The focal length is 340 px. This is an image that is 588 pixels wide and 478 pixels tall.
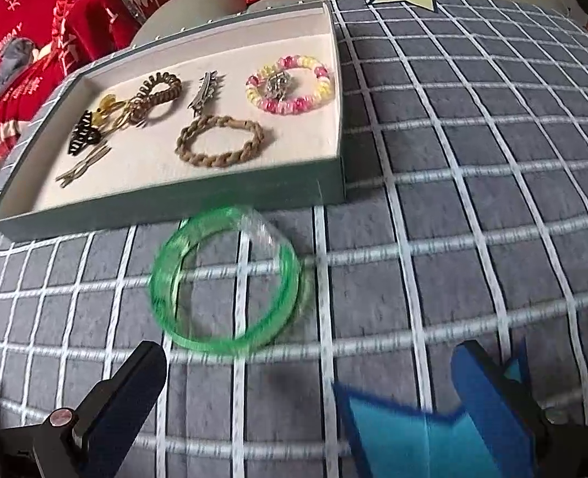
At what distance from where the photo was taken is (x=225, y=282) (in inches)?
6.43

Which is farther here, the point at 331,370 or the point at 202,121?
the point at 202,121

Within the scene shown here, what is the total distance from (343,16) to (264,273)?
0.294 meters

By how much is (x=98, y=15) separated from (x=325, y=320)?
3.045 ft

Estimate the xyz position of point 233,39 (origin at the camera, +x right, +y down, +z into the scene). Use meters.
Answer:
(-0.060, -0.193, 0.284)

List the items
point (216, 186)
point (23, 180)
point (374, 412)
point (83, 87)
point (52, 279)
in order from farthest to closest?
1. point (83, 87)
2. point (23, 180)
3. point (52, 279)
4. point (216, 186)
5. point (374, 412)

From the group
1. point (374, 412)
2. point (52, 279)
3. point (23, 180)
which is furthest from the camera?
point (23, 180)

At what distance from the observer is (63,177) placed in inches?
9.29

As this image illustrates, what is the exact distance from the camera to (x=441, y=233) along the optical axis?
6.05 inches

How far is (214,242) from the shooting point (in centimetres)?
17.7

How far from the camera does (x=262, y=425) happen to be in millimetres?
126

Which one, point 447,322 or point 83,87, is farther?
point 83,87

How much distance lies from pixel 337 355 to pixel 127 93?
31.8cm

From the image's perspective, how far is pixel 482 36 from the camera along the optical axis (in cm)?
24.5

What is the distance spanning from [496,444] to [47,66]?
1.285m

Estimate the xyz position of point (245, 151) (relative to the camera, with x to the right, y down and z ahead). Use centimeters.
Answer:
(-2.9, -5.2, 19.7)

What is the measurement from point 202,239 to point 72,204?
0.287 ft

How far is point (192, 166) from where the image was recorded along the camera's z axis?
0.209m

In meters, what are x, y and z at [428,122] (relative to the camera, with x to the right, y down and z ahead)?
(0.084, -0.074, 0.193)

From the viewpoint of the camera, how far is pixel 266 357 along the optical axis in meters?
0.141

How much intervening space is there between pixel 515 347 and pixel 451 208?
7.6 centimetres

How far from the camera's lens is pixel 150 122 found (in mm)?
249

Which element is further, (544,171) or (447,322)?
(544,171)
